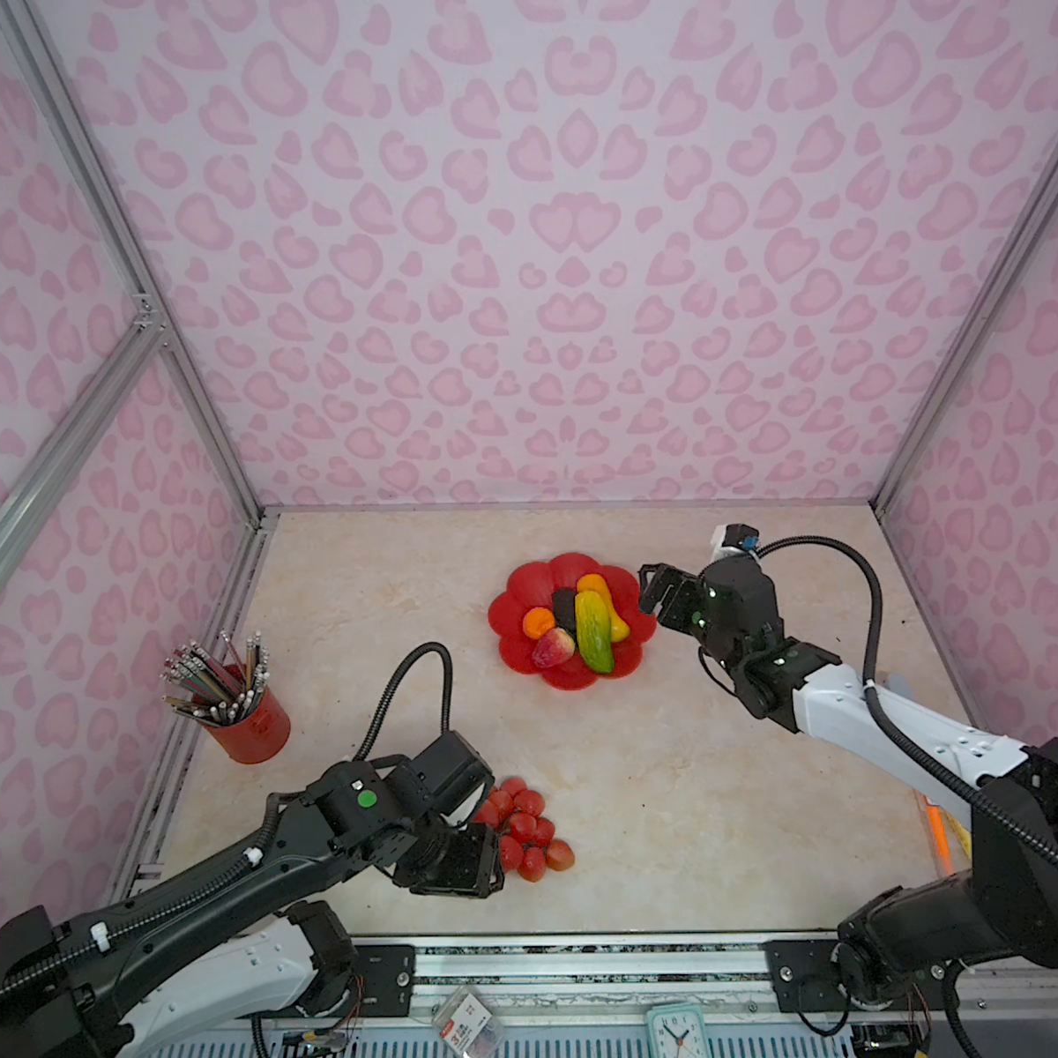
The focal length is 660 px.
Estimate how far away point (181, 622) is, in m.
1.05
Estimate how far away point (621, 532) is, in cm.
119.5
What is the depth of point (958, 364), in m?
1.02
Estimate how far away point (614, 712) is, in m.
0.96
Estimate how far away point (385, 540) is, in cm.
121.1
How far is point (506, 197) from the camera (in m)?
0.86
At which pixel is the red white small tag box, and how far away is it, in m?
(465, 1011), 0.707 m
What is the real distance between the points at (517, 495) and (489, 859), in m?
0.72
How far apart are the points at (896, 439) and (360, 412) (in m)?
0.94
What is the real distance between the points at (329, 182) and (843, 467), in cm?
96.5
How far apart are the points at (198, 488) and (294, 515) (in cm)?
17.9
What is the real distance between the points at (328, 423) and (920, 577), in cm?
107.5
